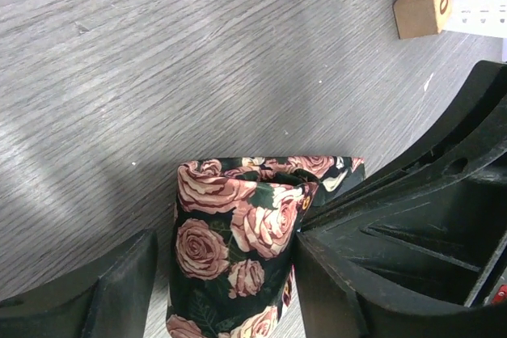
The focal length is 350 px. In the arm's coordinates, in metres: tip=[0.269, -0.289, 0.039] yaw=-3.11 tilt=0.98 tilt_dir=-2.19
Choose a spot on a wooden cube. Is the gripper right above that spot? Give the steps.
Wooden cube: at (422, 14)
Spot straight below the gripper: (187, 226)
Offset right in the image ≈ 0.198 m
Offset up in the image ≈ 0.135 m
Image right, in the arm's axes = (cos(yaw), sin(yaw)) = (cos(-3.11), sin(-3.11)) = (-1.000, -0.032)
Image up, in the arm's axes = (-sin(yaw), cos(yaw)) = (0.032, -1.000)
Move = offset right × image right + offset up × image up = 0.198 × (-1.000, -0.032) + 0.135 × (0.032, -1.000) = (-0.194, -0.141) m
Target = tip + move = (0.269, -0.289) + (-0.194, -0.141) = (0.075, -0.430) m
Length of the move = √((-0.194)² + (-0.141)²) = 0.240 m
Lined up (within 0.02 m)? 0.240 ≥ 0.02, so no
